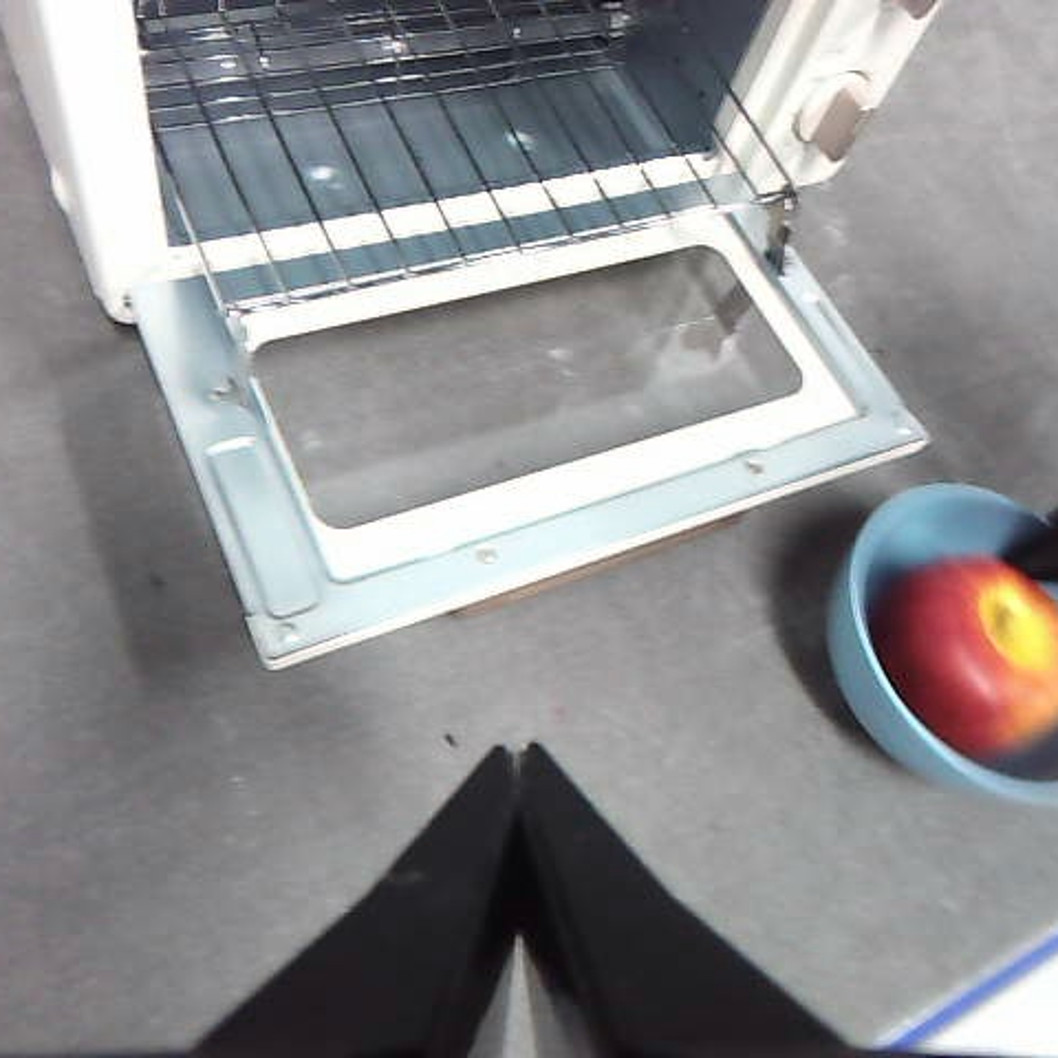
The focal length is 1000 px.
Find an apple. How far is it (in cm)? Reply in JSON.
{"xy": [979, 651], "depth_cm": 35.9}
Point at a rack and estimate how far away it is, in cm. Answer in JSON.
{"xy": [349, 144], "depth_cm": 47.3}
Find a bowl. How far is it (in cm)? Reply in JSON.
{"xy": [931, 523], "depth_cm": 41.7}
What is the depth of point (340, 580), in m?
0.34
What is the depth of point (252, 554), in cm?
34.2
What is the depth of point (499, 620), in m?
0.40
